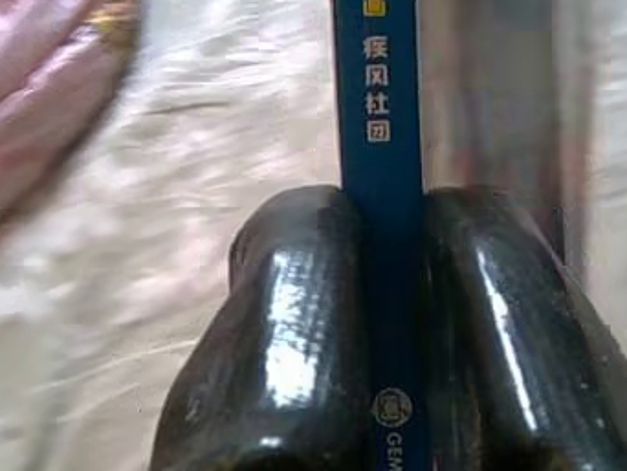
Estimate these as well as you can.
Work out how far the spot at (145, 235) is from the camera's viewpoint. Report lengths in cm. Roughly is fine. 46 centimetres
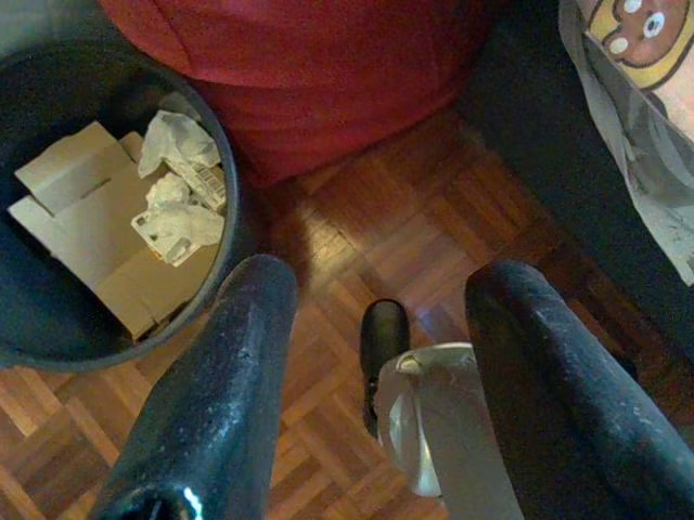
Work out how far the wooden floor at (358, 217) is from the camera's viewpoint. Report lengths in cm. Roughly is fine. 65 centimetres
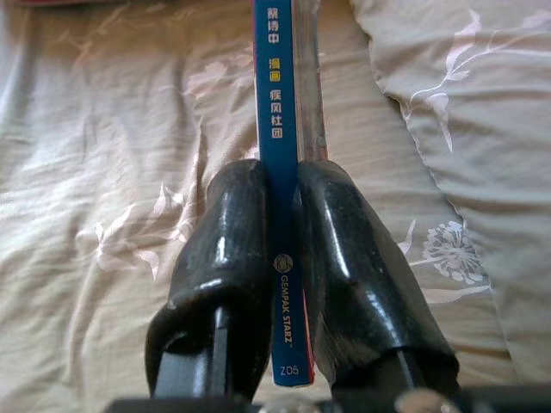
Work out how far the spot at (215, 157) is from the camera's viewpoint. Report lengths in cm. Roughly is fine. 40 centimetres
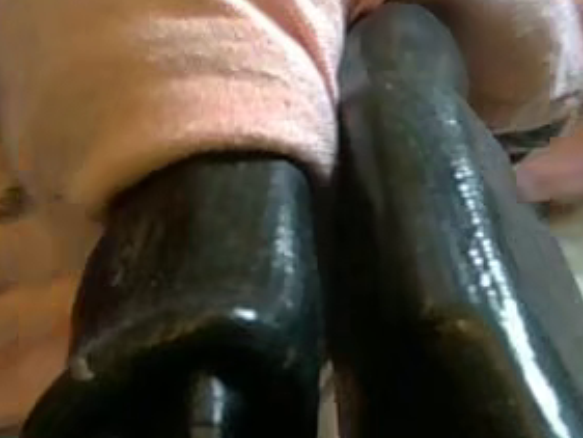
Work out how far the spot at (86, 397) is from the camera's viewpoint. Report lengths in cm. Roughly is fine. 8 centimetres
